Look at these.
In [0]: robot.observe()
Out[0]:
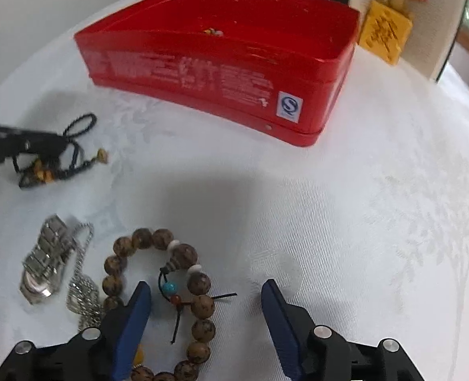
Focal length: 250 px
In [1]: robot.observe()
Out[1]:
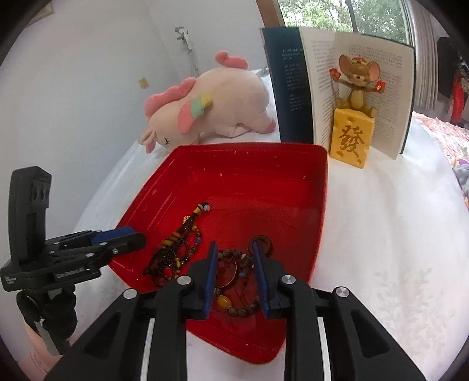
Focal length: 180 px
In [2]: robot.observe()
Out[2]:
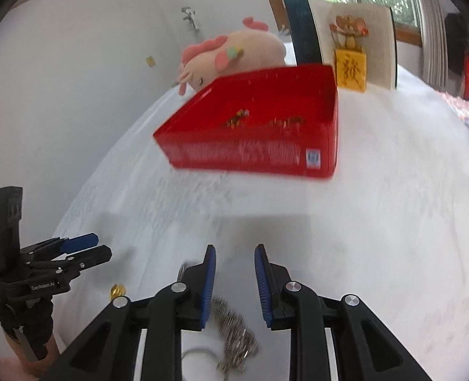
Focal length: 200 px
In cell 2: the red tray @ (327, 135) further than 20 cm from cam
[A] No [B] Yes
A
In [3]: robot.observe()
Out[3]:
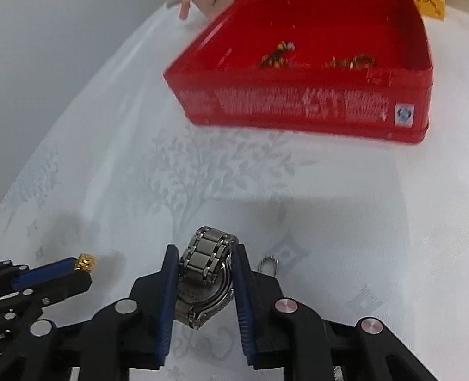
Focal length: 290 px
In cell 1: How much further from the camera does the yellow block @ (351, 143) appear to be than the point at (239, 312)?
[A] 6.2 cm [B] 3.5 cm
A
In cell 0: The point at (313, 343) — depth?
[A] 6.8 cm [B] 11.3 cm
A
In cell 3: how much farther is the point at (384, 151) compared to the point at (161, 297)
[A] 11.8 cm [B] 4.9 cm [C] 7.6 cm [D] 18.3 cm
A
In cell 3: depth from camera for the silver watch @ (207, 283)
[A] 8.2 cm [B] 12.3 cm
B
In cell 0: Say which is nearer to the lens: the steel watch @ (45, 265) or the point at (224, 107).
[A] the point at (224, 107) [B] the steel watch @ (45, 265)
B
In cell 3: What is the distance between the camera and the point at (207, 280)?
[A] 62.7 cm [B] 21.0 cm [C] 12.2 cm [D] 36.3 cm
C
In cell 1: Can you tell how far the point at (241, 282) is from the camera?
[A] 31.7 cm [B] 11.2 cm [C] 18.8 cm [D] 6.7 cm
C
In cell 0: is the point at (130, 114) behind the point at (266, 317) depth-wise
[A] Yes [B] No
A
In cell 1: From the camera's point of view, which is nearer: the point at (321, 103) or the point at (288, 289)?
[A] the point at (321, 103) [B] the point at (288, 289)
B
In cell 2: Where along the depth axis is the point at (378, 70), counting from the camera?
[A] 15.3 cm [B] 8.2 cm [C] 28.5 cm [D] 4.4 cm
C
